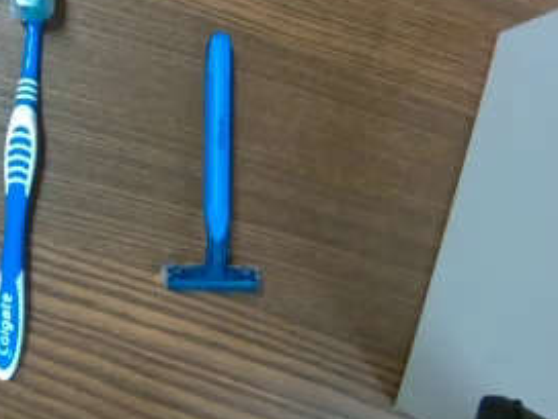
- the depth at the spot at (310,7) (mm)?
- 314 mm
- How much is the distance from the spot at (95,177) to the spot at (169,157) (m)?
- 0.034 m
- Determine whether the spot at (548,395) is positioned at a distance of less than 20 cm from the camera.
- no
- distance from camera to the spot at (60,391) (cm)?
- 28.1 cm
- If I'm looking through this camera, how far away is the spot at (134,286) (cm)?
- 29.0 cm
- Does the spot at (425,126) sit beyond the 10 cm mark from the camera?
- yes
